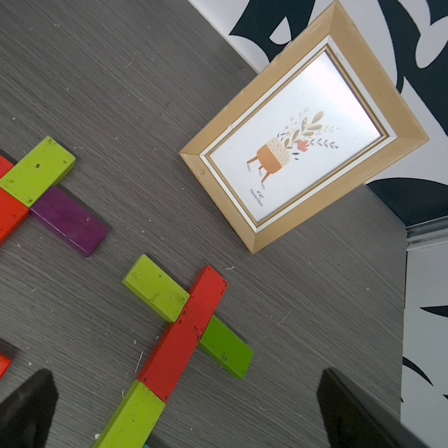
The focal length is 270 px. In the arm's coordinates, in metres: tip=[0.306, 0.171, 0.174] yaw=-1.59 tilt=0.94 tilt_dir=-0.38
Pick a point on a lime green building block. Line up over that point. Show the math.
Lime green building block: pixel (121, 441)
Spot straight below the gripper: (110, 362)
Error right in the picture ≈ 0.013 m
Error up in the picture ≈ -0.051 m
Picture right, in the arm's axes = (cos(yaw), sin(yaw)) = (cos(-1.59), sin(-1.59)) = (-0.019, -1.000)
Picture up, in the arm's axes = (-sin(yaw), cos(yaw)) = (1.000, -0.019)
Move = error right × picture right + error up × picture up = 0.013 × (-0.019, -1.000) + (-0.051) × (1.000, -0.019) = (-0.051, -0.012) m
Target = tip + move = (0.306, 0.171) + (-0.051, -0.012) = (0.255, 0.159) m
Length of the move = √((-0.051)² + (-0.012)²) = 0.052 m
Lined up to begin with (within 0.02 m)? 0.052 ≥ 0.02, so no
